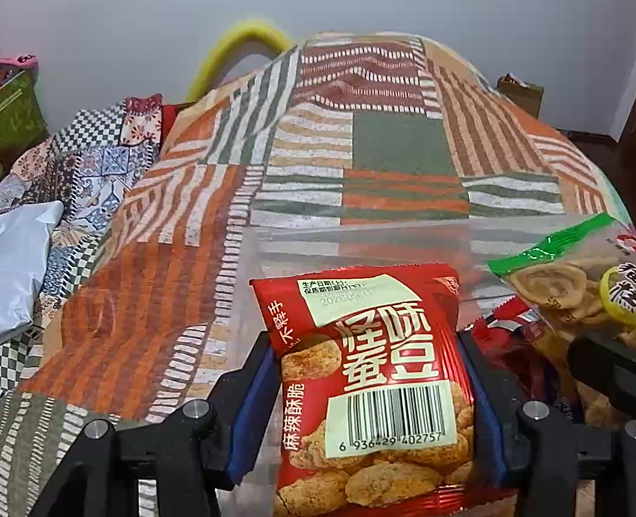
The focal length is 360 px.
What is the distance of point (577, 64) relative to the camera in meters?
1.320

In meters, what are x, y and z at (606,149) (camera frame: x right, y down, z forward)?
(1.828, -0.704, 1.682)

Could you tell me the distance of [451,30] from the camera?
4.006 feet

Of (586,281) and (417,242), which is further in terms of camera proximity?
(417,242)

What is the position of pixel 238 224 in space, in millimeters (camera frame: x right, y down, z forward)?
(-68, -28, 300)

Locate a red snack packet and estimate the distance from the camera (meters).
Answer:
(373, 391), 0.089 meters

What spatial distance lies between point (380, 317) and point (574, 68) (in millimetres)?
2070

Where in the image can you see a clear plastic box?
(343, 234)

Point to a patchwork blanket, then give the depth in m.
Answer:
(397, 151), 0.368 m

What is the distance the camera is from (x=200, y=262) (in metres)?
0.287

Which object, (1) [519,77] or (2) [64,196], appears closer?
(2) [64,196]

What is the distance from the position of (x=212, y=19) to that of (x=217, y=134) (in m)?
1.053

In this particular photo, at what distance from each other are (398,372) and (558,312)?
69 millimetres

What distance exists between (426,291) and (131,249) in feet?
0.894

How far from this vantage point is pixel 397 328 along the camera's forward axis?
9.9cm

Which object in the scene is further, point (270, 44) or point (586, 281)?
point (270, 44)

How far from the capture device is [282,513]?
0.247 ft

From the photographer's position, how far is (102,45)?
3.523 feet

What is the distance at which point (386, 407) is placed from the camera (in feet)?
0.277

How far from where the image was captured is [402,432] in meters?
0.078
